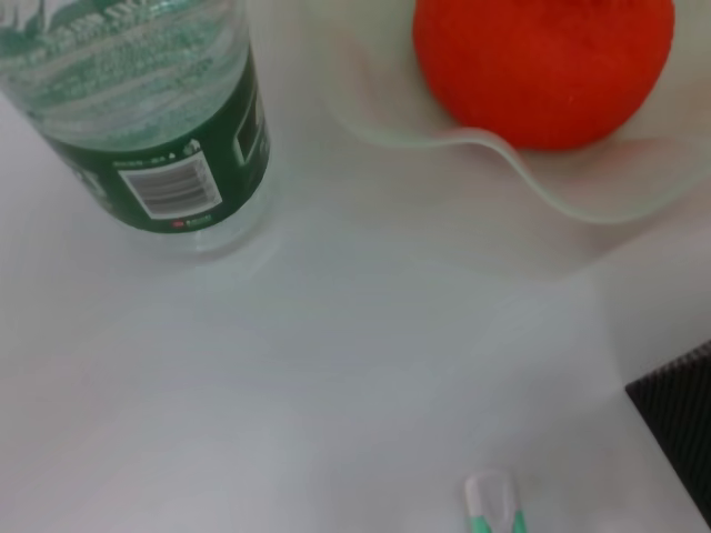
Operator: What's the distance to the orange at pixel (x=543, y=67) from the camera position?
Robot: Around 8.4 inches.
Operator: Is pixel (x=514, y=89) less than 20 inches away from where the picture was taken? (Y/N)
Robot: Y.
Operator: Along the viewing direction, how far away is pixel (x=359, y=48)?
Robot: Around 10.3 inches.
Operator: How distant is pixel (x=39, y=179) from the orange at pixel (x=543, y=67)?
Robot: Around 6.9 inches.
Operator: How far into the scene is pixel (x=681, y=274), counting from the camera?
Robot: Around 9.4 inches.
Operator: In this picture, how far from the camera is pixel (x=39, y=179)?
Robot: Around 9.5 inches.
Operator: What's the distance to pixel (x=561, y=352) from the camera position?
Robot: Around 9.0 inches.
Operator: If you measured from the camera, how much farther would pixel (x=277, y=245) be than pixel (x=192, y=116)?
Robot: Around 3.0 inches.
